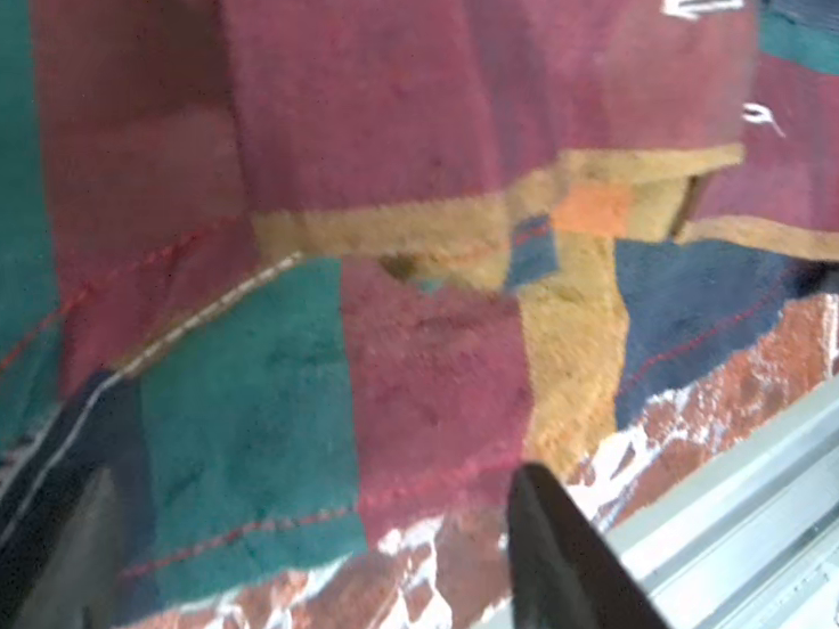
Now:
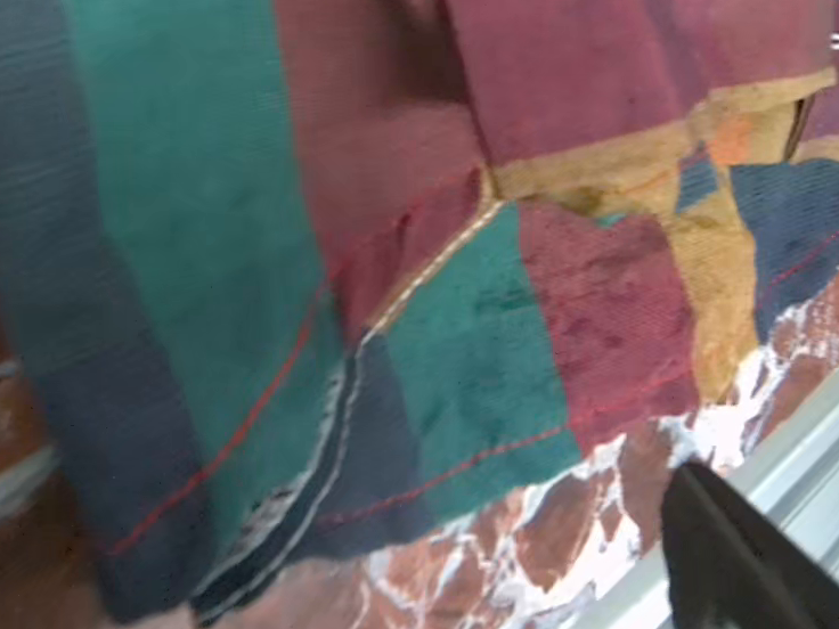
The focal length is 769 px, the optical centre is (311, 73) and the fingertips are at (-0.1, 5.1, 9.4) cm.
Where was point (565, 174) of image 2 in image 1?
[340, 239]
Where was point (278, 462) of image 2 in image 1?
out of view
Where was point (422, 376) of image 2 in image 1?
[182, 432]
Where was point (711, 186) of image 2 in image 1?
[550, 265]
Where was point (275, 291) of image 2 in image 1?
out of view
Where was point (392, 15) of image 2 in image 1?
[166, 6]
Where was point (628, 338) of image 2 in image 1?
[448, 416]
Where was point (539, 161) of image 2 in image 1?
[311, 217]
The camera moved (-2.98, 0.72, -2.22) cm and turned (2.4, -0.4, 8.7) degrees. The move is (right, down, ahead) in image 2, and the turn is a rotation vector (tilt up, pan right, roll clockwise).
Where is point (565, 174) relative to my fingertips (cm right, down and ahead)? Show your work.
Same point in image 1: (340, 239)
Lens distortion: small
With the camera's turn undone = (340, 239) rotated by (-2.4, 0.4, -8.7) degrees = (373, 266)
Disparity in x = 373 − 565 = -192 px
Pixels from centre = 373 − 311 = 62 px
Depth = (focal length × move right − pixels from centre × move ahead) / disparity = (769 × (-2.98) − 62 × (-2.22)) / (-192) = (-2291.62 − (-137.64)) / (-192) = -2153.98 / (-192) = 11.2 cm
Right of the camera = (x − centre x) × depth / focal length = (565 − 311) × 11.2 / 769 = 3.7 cm
Down from the camera = (y − centre y) × depth / focal length = (174 − 73) × 11.2 / 769 = 1.5 cm
Offset = (right, down, depth) − fingertips = (3.7, 1.5, 11.2) − (-0.1, 5.1, 9.4) = (3.8, -3.6, 1.8) cm
Between the fingers? no
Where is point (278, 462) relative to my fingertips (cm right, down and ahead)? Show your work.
Same point in image 1: out of view, so can't triangulate
Estimated depth ≈ 10.8 cm
Right of the camera ≈ -0.5 cm
Down from the camera ≈ 5.1 cm
Offset = (right, down, depth) − fingertips = (-0.5, 5.1, 10.8) − (-0.1, 5.1, 9.4) = (-0.4, 0.0, 1.4) cm
Between the fingers? maybe
